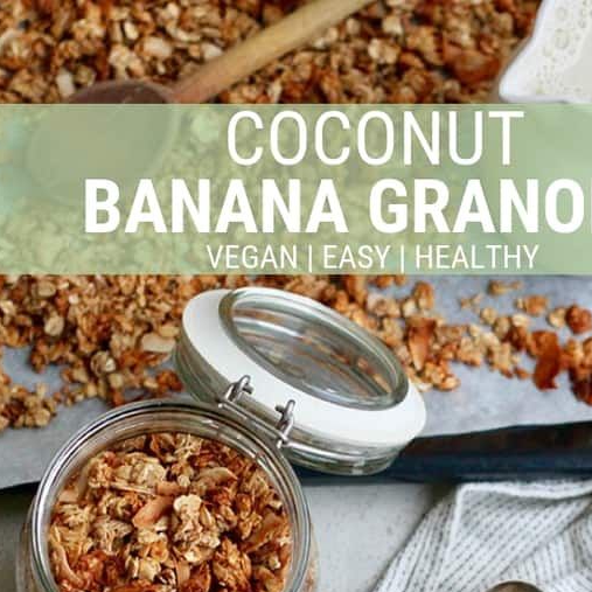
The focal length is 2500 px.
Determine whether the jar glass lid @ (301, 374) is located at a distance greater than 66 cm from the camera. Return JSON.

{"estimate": true}

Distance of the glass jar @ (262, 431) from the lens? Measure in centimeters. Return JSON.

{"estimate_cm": 94.7}

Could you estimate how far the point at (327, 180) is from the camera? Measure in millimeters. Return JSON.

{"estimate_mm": 1084}

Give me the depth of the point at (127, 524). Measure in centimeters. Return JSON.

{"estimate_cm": 93.8}

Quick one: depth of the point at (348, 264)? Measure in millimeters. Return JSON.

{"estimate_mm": 1073}

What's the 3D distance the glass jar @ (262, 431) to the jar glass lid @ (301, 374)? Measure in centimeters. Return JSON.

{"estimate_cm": 6.4}

